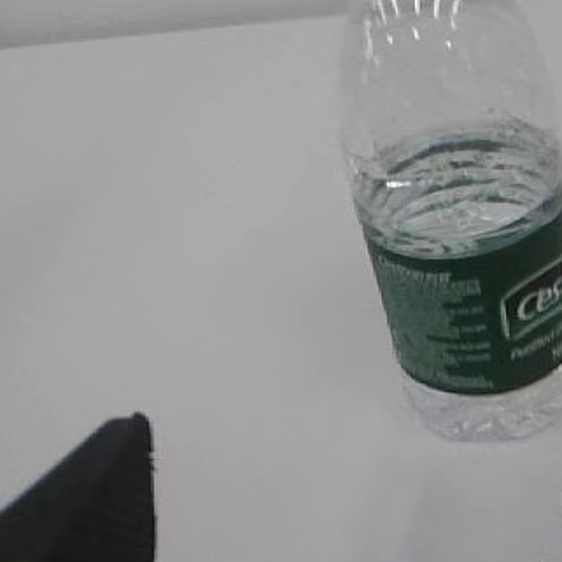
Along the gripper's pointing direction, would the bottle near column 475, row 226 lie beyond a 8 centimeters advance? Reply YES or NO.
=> YES.
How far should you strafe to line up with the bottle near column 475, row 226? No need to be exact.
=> Right by 3 centimeters.
